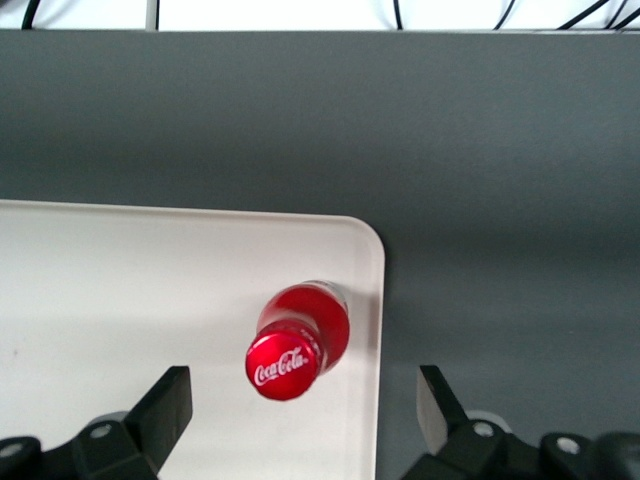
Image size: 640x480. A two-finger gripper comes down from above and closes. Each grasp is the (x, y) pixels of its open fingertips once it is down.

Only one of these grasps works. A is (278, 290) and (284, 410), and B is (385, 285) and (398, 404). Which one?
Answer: A

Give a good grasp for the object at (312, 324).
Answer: [[296, 273], [303, 426]]

